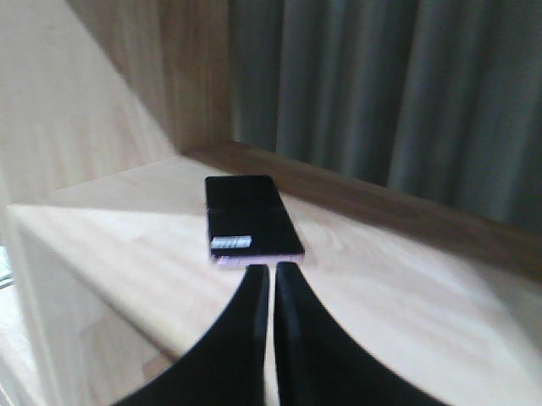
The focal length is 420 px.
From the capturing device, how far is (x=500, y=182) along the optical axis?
45.9 cm

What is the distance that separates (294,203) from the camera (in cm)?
44.6

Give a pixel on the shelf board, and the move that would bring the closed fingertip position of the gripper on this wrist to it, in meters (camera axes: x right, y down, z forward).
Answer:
(381, 280), offset (0.085, 0.038, 0.203)

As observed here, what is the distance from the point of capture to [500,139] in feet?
1.485

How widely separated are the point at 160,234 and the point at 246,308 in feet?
0.993

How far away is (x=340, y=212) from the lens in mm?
432

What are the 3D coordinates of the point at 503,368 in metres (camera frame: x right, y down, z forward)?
(0.135, 0.103, 0.246)

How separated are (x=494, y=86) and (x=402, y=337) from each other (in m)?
0.313

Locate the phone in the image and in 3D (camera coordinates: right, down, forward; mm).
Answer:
(250, 216), at (-19, 24, 402)

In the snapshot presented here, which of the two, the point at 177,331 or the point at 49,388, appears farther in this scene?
the point at 49,388

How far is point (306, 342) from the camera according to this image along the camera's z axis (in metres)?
0.077

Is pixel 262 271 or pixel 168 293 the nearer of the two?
pixel 262 271

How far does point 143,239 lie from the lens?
0.368 meters

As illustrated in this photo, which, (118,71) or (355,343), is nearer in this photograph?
(355,343)

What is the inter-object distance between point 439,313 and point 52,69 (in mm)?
388

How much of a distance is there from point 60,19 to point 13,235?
21.3cm

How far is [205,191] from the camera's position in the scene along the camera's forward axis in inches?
18.04

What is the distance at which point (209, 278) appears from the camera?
0.317 meters

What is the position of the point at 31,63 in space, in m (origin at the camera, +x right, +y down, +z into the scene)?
(-0.213, -0.115, 0.378)
